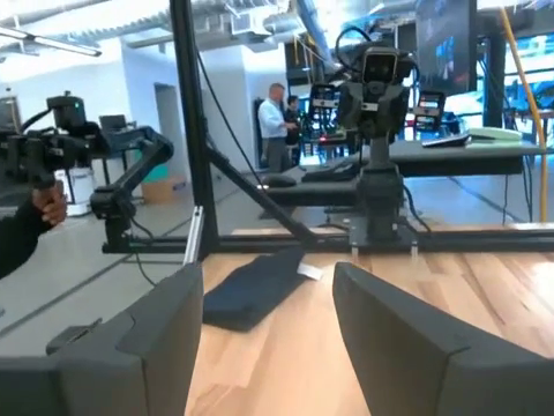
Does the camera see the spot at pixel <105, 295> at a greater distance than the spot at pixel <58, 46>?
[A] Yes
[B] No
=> [B] No
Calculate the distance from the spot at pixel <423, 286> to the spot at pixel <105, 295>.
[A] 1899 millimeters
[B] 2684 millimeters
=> [B] 2684 millimeters
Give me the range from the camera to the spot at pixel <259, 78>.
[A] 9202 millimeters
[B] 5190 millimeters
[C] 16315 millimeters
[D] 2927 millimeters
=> [B] 5190 millimeters
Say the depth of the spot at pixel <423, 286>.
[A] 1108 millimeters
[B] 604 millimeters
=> [B] 604 millimeters
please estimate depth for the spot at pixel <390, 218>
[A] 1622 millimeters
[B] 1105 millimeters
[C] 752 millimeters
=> [C] 752 millimeters
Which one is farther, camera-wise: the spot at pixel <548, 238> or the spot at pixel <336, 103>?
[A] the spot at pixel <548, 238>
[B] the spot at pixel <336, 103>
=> [A] the spot at pixel <548, 238>
